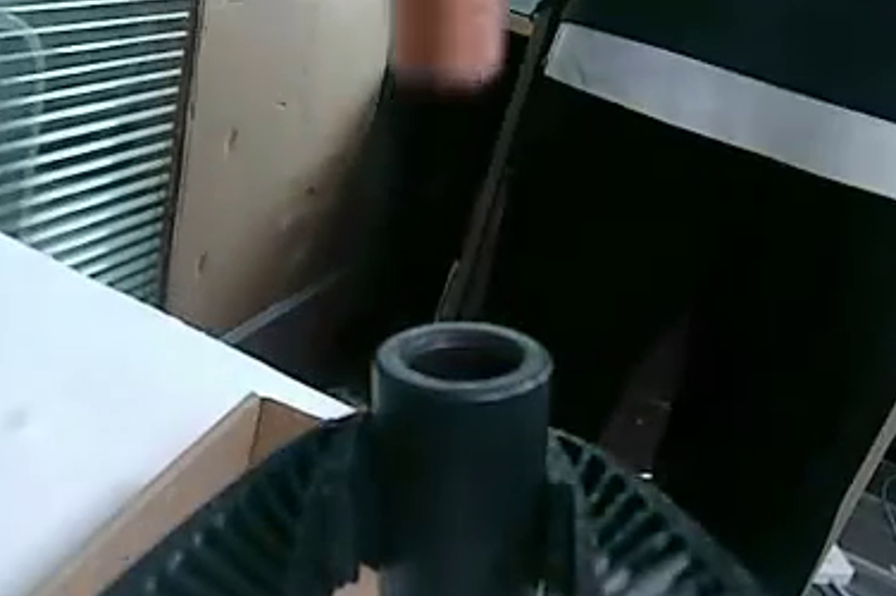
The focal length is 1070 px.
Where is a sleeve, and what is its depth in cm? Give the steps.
Location: (465, 494)
Edge pixels: (368, 501), (547, 504)
Span in pixels = sqrt((547 - 368)^2 + (504 - 501)^2) = 179 px
True span: about 2.2 cm
Distance from the camera = focal length * true span / span in pixels = 1070 * 2.2 / 179 = 13.2 cm
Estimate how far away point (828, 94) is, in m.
0.822
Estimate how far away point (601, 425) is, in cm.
110.3
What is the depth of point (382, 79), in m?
1.610
